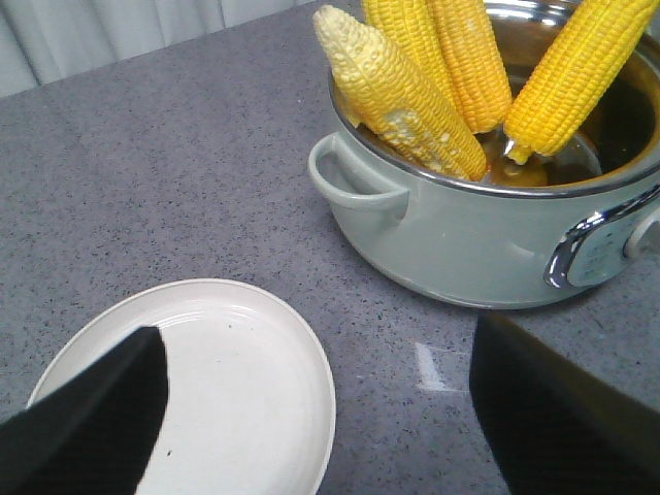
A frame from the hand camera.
Q: how far are the fingertips from the white plate at (249, 428) in centimeters? Answer in a sentence. Answer: The separation between the fingertips and the white plate at (249, 428) measures 24 centimetres.
Q: how far are the fingertips from the corn at (585, 57) in centimeters? Answer in a sentence. Answer: The separation between the fingertips and the corn at (585, 57) measures 33 centimetres.
